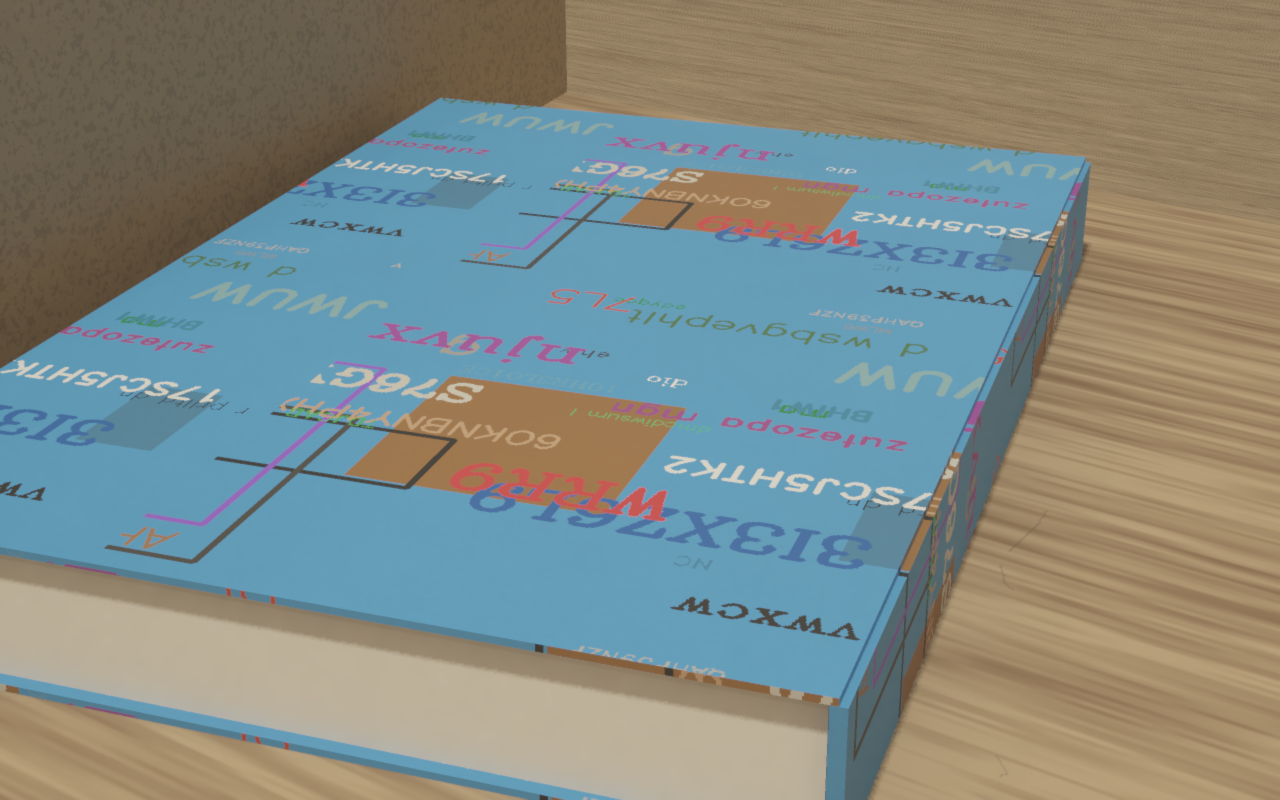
[request] In terms of distance to the camera, which is greater: pixel (x=829, y=171) or pixel (x=751, y=59)? Use a full sentence.
[reply] Out of pixel (x=829, y=171) and pixel (x=751, y=59), the one further from the camera is pixel (x=751, y=59).
[request] Tell me: pixel (x=727, y=239) or pixel (x=542, y=18), which is nearer the camera? Use a full sentence.
[reply] Of pixel (x=542, y=18) and pixel (x=727, y=239), the one nearer the lens is pixel (x=727, y=239).
[request] Find the depth of pixel (x=91, y=105). Use a full sentence.
[reply] The camera sees pixel (x=91, y=105) at a depth of 31.5 cm.
[request] I'm wondering how far pixel (x=829, y=171) is from pixel (x=181, y=189). Use a full sentence.
[reply] Taking depth into account, pixel (x=181, y=189) and pixel (x=829, y=171) are 11.6 cm apart.
[request] At what distance from the camera does pixel (x=56, y=610) appear? Use a full sentence.
[reply] From where the picture was taken, pixel (x=56, y=610) is about 23.0 cm away.
